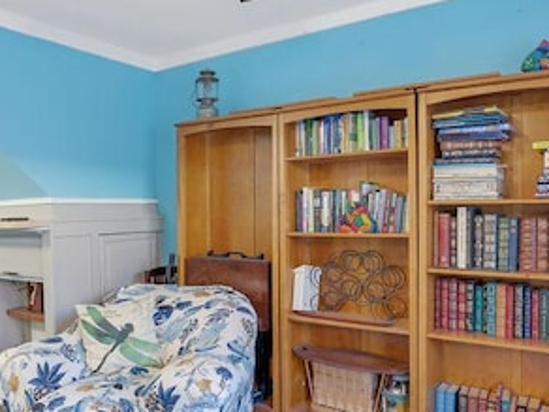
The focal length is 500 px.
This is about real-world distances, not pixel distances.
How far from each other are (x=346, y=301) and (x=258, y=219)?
77 centimetres

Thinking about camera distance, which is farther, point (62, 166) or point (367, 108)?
point (62, 166)

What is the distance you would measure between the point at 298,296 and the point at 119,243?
1.40 metres

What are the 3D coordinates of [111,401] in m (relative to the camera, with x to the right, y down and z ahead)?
(-0.73, 0.87, 2.16)

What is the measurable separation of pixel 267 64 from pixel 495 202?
1.68 metres

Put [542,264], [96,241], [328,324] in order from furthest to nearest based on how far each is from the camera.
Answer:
[96,241] > [328,324] > [542,264]

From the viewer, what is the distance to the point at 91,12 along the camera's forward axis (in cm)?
291

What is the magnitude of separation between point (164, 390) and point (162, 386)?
0.02 m

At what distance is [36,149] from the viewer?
305 centimetres

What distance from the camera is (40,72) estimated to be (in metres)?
3.05

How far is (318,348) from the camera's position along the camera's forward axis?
9.80 feet

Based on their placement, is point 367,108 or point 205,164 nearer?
point 367,108

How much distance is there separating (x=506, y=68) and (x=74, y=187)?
2.63m

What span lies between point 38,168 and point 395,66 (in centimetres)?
223

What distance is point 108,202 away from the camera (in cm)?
344

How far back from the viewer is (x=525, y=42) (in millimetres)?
2605

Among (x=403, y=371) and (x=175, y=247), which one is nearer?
(x=403, y=371)

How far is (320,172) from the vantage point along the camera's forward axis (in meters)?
3.11

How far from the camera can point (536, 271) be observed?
93.1 inches

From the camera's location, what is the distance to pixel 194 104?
11.9 ft

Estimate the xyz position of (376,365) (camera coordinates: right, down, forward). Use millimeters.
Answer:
(536, 865, 2749)

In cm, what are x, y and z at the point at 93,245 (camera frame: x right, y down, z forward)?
(-124, 27, 331)

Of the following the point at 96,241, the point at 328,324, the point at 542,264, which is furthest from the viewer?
the point at 96,241
